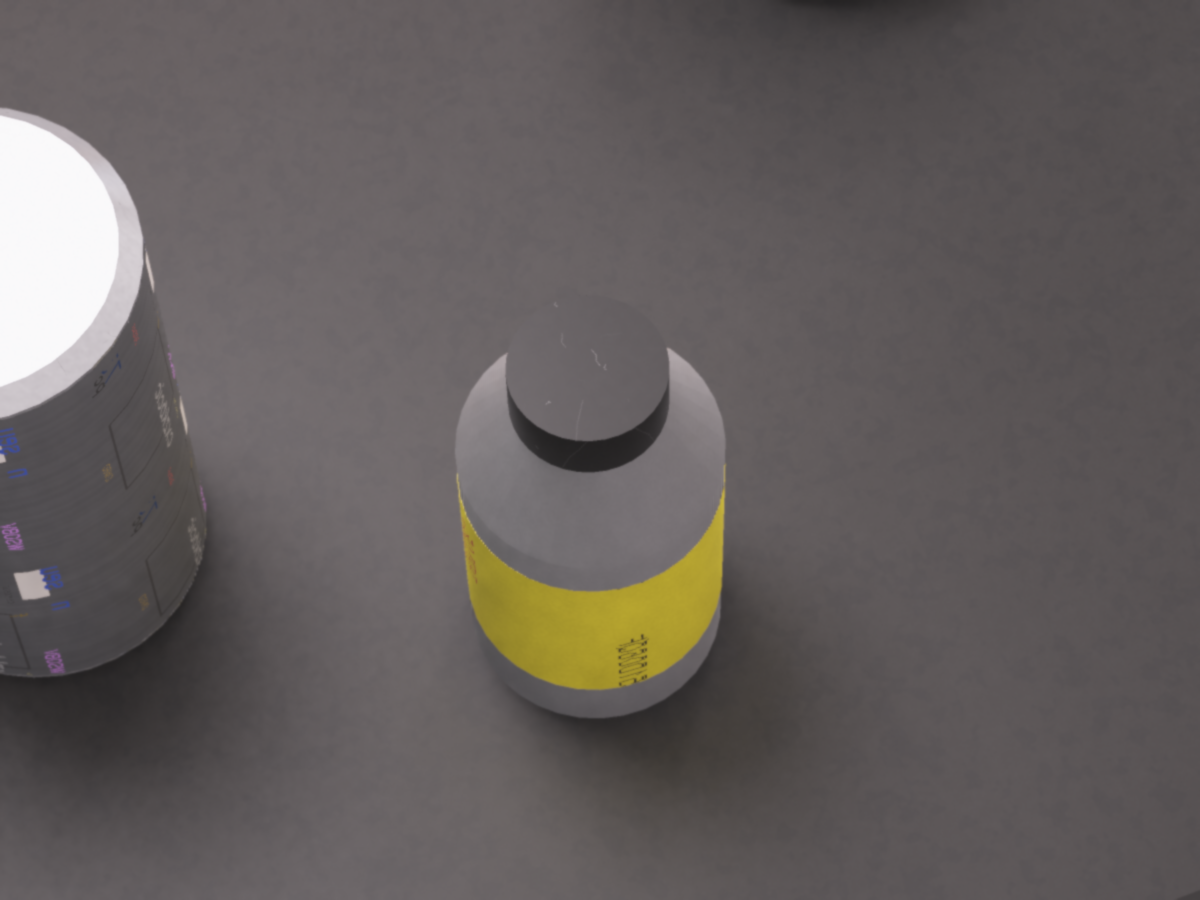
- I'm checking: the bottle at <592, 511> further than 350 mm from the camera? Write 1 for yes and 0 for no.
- 1
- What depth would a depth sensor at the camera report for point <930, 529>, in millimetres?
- 839 mm.
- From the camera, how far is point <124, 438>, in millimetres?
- 756 mm.
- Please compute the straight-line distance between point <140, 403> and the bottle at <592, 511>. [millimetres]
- 87 mm.
